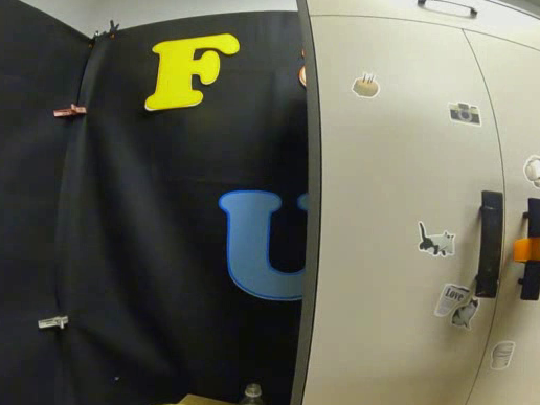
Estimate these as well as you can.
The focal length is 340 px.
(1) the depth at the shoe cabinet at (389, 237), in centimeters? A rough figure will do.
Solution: 41
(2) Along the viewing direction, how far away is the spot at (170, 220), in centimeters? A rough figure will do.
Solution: 87
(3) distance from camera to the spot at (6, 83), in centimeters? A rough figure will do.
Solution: 64
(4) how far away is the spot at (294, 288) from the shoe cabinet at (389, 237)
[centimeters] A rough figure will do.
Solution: 47
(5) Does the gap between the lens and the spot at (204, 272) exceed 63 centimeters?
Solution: Yes
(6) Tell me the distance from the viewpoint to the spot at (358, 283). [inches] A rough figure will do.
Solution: 16
